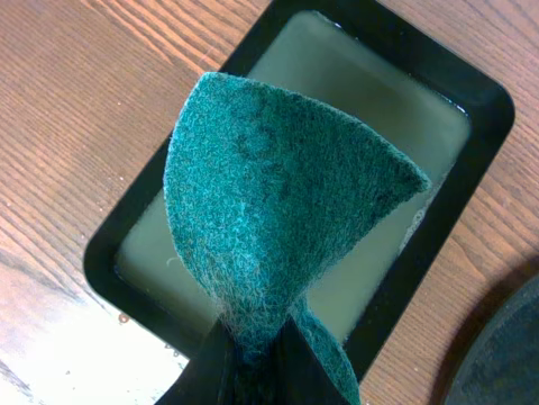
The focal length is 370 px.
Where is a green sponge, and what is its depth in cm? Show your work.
Location: (288, 179)
Edges: (239, 346), (319, 102)
Size in the image = √((319 − 239)² + (346 − 102)²) = 257 px
Physical size ≈ 6.0 cm
Depth = focal length × physical size ÷ size in the image = 370 × 6.0 ÷ 257 = 8.6 cm
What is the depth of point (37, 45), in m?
0.28
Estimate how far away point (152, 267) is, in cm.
26.0
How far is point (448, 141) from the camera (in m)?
0.28
